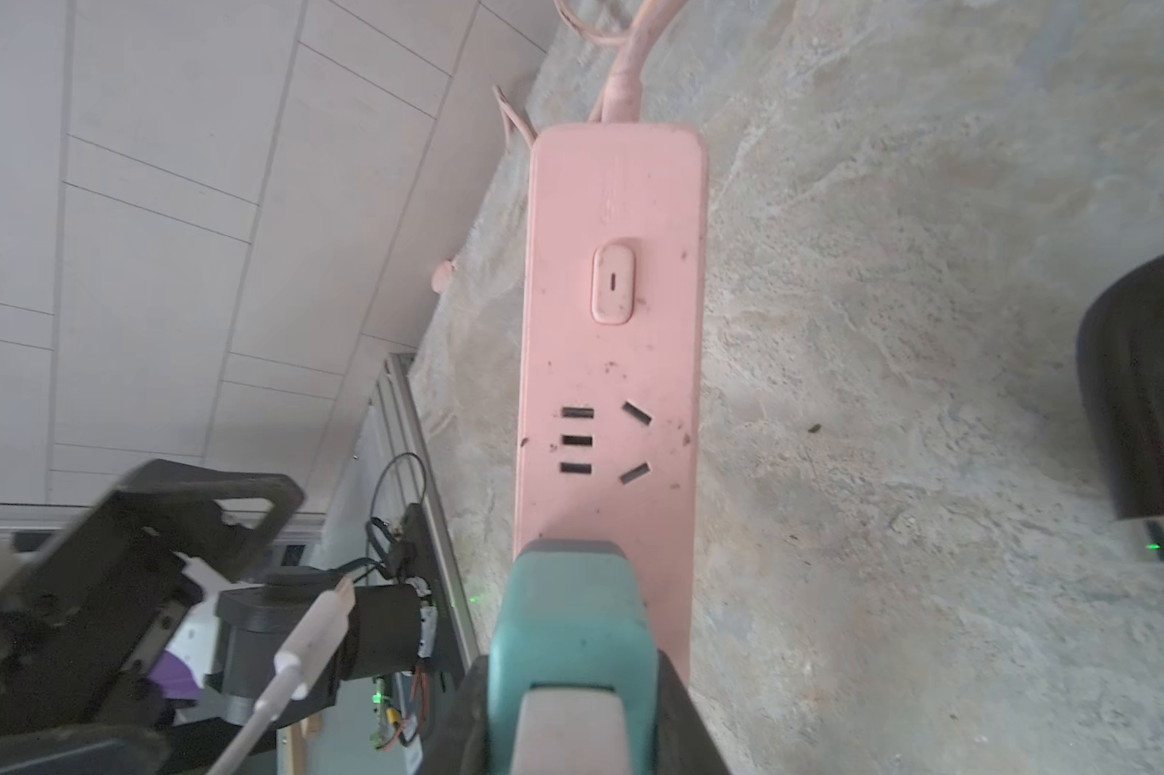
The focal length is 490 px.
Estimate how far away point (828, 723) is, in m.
0.17
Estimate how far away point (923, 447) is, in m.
0.16
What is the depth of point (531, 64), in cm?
47.4
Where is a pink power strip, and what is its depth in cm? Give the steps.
Location: (619, 180)
Edges: (521, 397), (697, 403)
Span in the image = sqrt((697 - 521)^2 + (403 - 397)^2) = 176 px
True span ≈ 3.8 cm
Distance from the camera = focal length * true span / span in the image = 490 * 3.8 / 176 = 10.6 cm
